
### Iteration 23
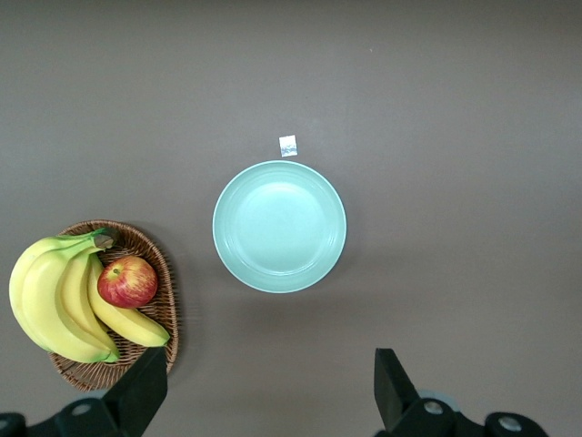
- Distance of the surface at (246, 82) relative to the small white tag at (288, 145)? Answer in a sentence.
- The real-world distance between the small white tag at (288, 145) and the surface at (246, 82) is approximately 4.5in.
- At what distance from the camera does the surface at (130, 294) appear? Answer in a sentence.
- The estimated depth of the surface at (130, 294) from the camera is 19.4in.

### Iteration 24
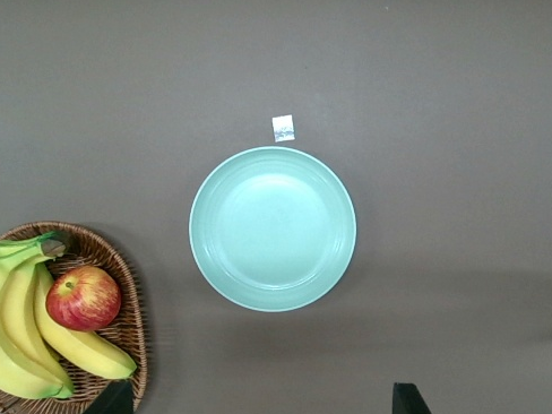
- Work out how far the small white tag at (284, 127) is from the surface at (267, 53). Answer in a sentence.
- Between the small white tag at (284, 127) and the surface at (267, 53), the distance is 3.5in.
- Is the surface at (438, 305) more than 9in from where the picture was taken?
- Yep.

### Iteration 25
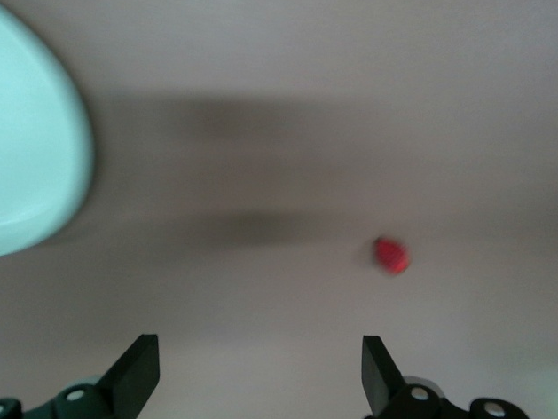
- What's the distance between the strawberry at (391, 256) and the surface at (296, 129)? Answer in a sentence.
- The segment joining the strawberry at (391, 256) and the surface at (296, 129) has a length of 6.1in.
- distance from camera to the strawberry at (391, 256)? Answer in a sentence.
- The z-distance from the camera to the strawberry at (391, 256) is 13.2in.
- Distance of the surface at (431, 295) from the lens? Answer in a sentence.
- In camera coordinates, the surface at (431, 295) has a depth of 15.3in.

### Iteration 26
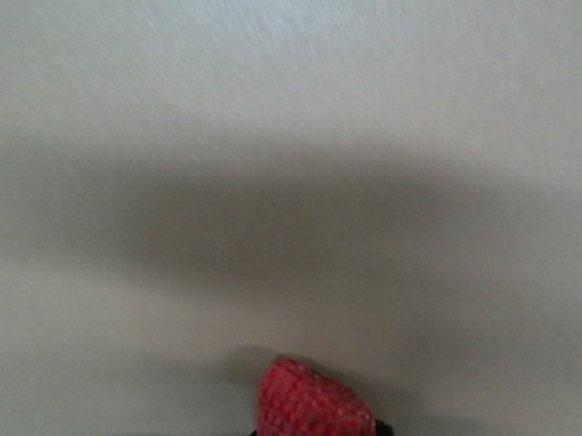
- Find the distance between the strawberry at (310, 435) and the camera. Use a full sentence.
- The distance between the camera and the strawberry at (310, 435) comes out to 4.9in.
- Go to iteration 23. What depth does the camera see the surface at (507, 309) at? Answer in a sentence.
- From where the picture was taken, the surface at (507, 309) is about 21.8in away.

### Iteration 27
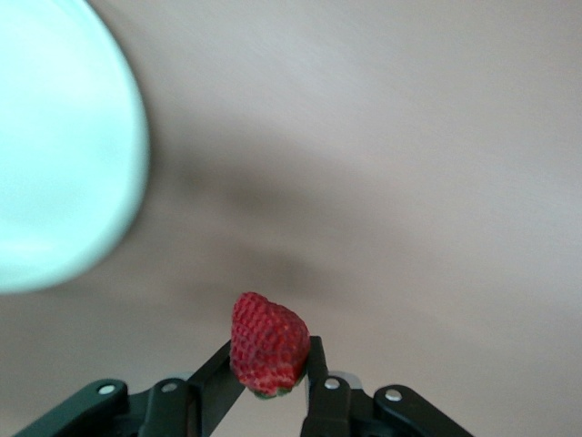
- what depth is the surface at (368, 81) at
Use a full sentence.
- The distance between the camera and the surface at (368, 81) comes out to 8.8in.
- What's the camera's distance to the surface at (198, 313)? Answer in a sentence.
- The range from the camera to the surface at (198, 313) is 10.4in.
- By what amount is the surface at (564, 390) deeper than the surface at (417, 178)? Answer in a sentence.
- How much farther the surface at (564, 390) is than the surface at (417, 178) from the camera: 2.7in.

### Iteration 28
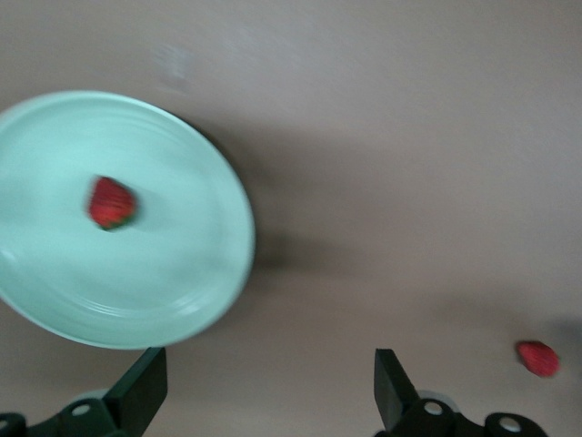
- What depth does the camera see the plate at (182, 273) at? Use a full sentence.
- The distance between the camera and the plate at (182, 273) comes out to 11.5in.
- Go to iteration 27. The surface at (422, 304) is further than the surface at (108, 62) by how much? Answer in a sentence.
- The surface at (422, 304) is more remote from the camera than the surface at (108, 62) by 3.2in.
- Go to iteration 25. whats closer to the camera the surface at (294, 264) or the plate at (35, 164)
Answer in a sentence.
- Looking at the surface at (294, 264) and the plate at (35, 164), what sits nearer the lens is the plate at (35, 164).
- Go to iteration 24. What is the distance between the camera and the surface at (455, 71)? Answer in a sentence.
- The image puts the surface at (455, 71) at a depth of 20.7in.
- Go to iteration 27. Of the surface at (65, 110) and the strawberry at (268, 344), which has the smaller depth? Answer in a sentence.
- Checking the surface at (65, 110) against the strawberry at (268, 344), the one with less depth is the strawberry at (268, 344).
